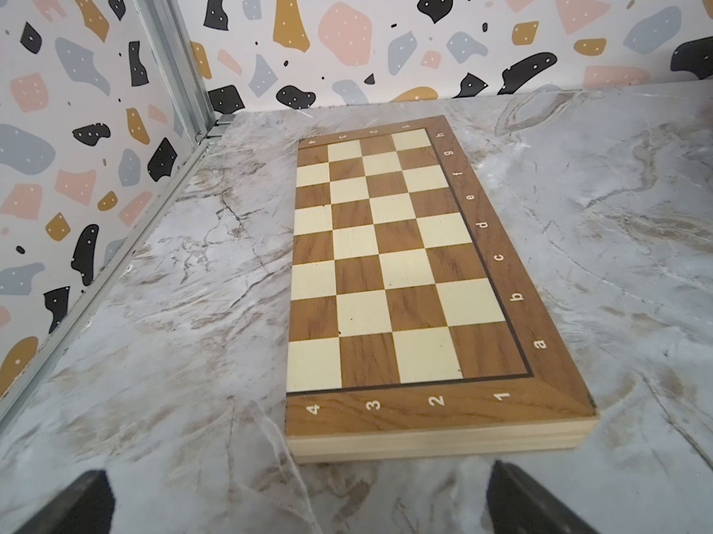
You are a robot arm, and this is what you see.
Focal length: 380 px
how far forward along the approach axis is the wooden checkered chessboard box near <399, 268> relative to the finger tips 0.125 meters.
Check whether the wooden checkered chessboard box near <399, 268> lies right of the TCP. Yes.
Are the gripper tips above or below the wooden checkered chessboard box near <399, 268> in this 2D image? Below.
